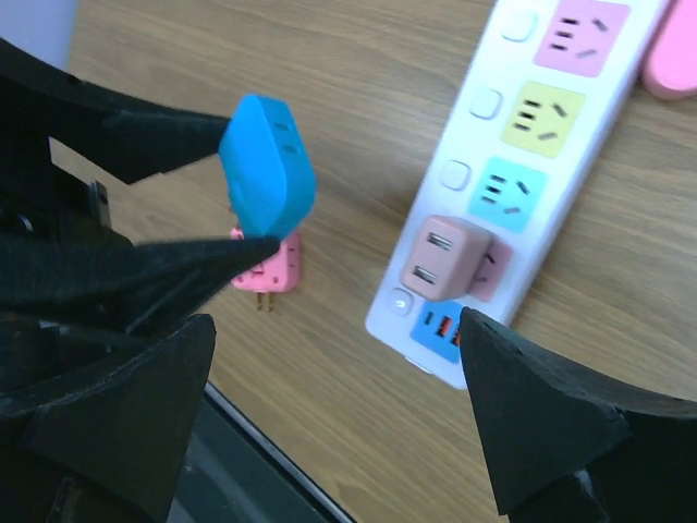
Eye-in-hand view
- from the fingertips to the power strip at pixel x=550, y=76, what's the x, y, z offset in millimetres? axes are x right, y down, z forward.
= 107, -115, 68
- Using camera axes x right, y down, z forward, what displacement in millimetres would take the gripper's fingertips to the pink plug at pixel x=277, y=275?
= -53, -11, 193
